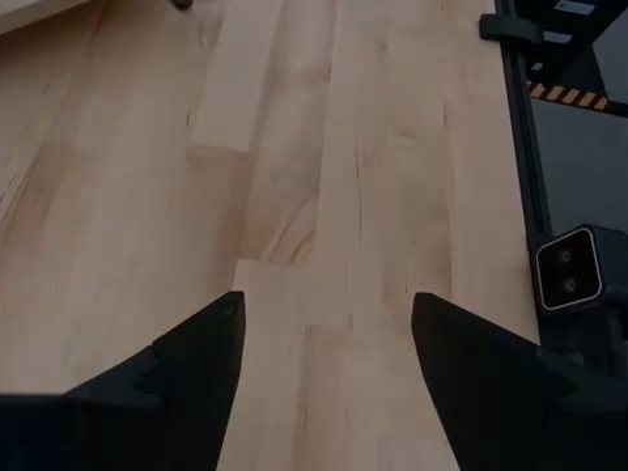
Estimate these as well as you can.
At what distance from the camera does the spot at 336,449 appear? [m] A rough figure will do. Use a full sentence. The spot at 336,449 sits 0.22 m from the camera.
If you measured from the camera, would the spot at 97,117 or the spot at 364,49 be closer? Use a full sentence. Between the spot at 97,117 and the spot at 364,49, the one more in the foreground is the spot at 97,117.
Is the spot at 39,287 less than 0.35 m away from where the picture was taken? Yes.
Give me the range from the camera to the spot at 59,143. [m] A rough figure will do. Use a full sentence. The camera sees the spot at 59,143 at a depth of 0.27 m.
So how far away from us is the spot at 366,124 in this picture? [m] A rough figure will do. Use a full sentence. The depth of the spot at 366,124 is 0.32 m.
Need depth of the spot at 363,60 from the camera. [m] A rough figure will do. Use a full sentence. The distance between the lens and the spot at 363,60 is 0.35 m.
